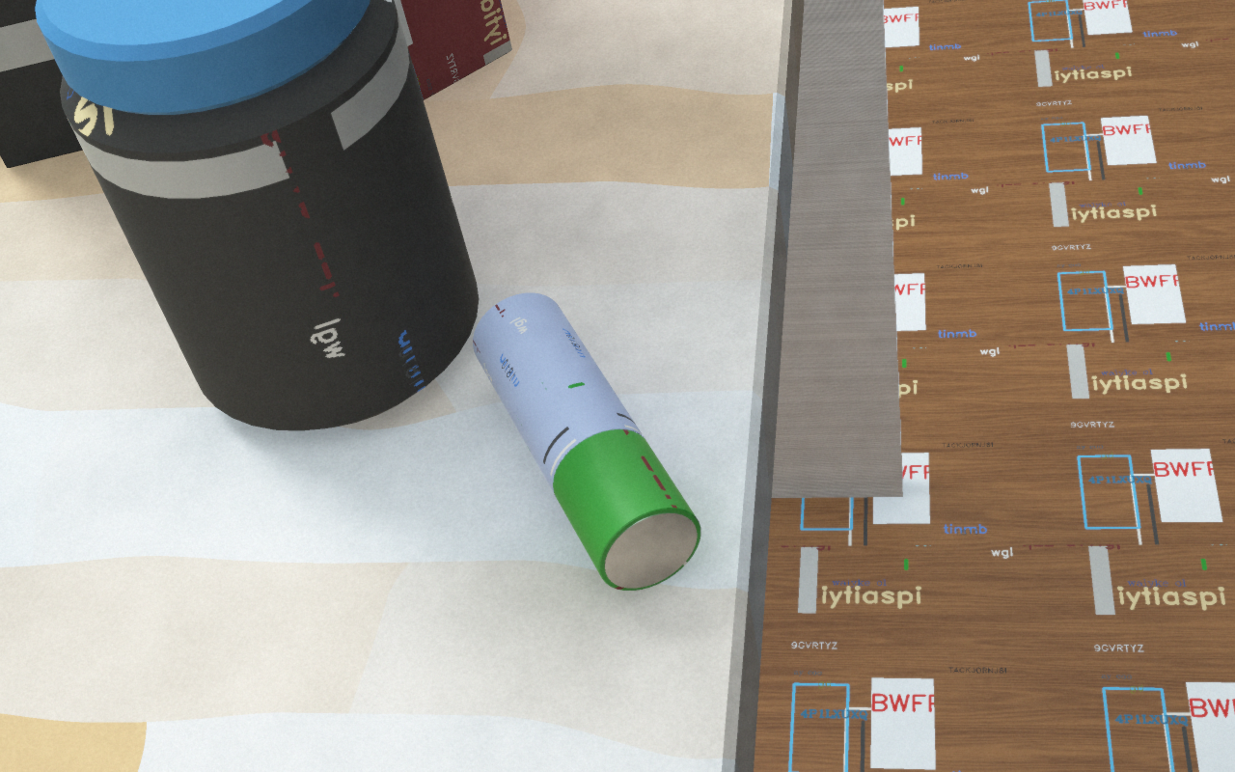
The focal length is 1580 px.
[request] Would you say the battery seen at column 586, row 444 lies more than 60 cm from where the camera is? Write 1 for yes and 0 for no.
[reply] 0
[request] Work out how far the spot at pixel column 327, row 387 is from the camera's viewpoint. (Unit: cm)
[reply] 33.0 cm
[request] Need depth of the spot at pixel column 442, row 151 from the camera. (Unit: cm)
[reply] 41.2 cm
[request] When you look at this picture and think about how far things are from the camera, which would you say is nearer, the spot at pixel column 259, row 318 or the spot at pixel column 823, row 713?
[reply] the spot at pixel column 259, row 318
[request] Please identify which of the spot at pixel column 650, row 283 and the spot at pixel column 268, row 145 is nearest the camera.
[reply] the spot at pixel column 268, row 145
[request] Where along the depth axis is the spot at pixel column 1051, row 769, counting from the camera? (Unit: cm)
[reply] 126.1 cm
[request] What is the direct line distance between the battery seen at column 586, row 444 and the spot at pixel column 650, row 283? (Unit: cm)
[reply] 7.1 cm
